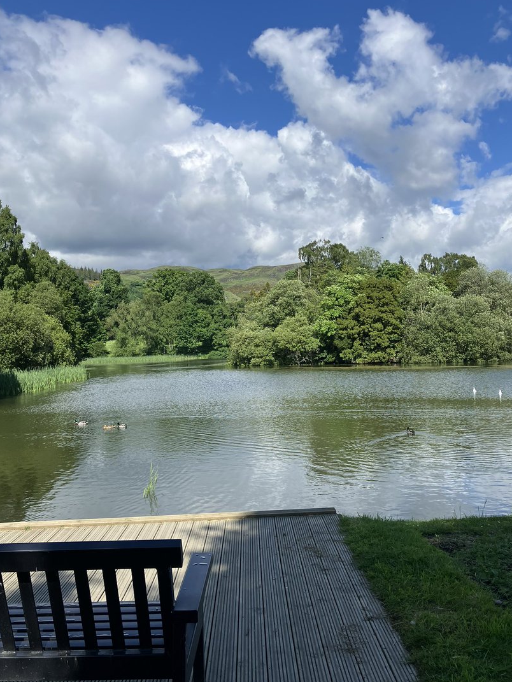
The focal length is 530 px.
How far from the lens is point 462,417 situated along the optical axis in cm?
1809

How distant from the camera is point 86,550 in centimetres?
226

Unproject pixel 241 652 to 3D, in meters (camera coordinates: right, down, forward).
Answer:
(-0.09, 1.85, 3.18)

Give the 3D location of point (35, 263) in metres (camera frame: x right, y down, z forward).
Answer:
(-21.97, -7.76, 52.41)

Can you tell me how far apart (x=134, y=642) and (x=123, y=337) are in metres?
65.4

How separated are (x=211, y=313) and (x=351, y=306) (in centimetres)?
2970

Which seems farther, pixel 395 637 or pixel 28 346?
pixel 28 346

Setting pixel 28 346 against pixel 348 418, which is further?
pixel 28 346

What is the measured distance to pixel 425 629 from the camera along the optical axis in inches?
130

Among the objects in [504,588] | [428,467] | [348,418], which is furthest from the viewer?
[348,418]

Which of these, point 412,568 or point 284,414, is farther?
point 284,414

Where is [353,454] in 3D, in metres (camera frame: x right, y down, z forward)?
(2.37, 2.78, 12.96)

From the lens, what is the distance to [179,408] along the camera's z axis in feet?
73.0

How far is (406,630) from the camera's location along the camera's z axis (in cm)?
332

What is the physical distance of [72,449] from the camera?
1471 centimetres

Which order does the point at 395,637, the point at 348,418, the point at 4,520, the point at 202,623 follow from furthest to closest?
the point at 348,418 → the point at 4,520 → the point at 395,637 → the point at 202,623

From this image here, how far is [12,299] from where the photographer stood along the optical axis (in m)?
40.1

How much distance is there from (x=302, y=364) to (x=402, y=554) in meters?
42.2

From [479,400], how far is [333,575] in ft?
64.0

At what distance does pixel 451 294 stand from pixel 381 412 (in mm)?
33716

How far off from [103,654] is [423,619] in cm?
208

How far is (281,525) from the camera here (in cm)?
551

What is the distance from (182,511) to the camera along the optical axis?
29.6 ft
